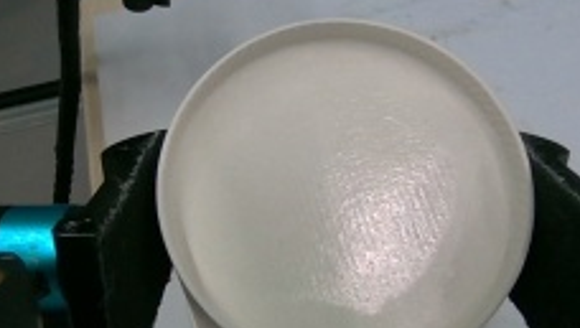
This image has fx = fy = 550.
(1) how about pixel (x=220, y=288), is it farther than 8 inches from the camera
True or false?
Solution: False
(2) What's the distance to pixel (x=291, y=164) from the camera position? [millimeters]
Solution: 97
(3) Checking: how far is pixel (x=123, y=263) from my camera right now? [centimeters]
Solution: 8.1
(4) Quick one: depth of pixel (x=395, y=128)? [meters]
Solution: 0.101
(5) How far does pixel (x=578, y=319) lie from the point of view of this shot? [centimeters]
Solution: 8.2
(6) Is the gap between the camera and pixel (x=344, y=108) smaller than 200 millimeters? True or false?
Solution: True
